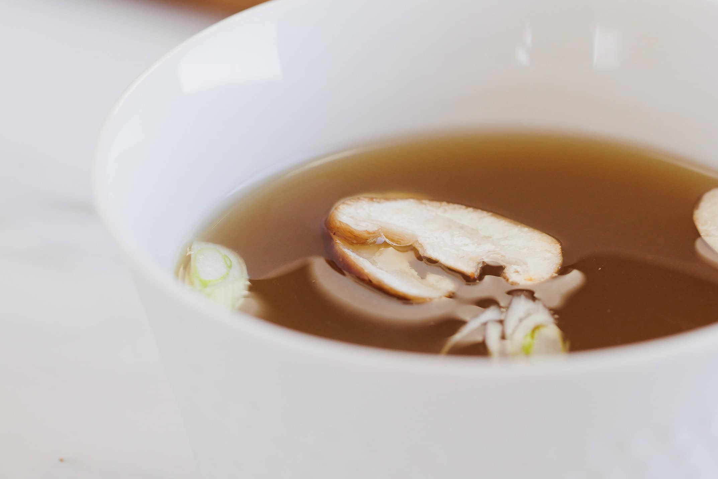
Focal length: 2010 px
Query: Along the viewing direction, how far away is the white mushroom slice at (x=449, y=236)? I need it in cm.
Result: ~36 cm
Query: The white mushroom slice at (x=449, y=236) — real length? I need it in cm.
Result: ~4 cm
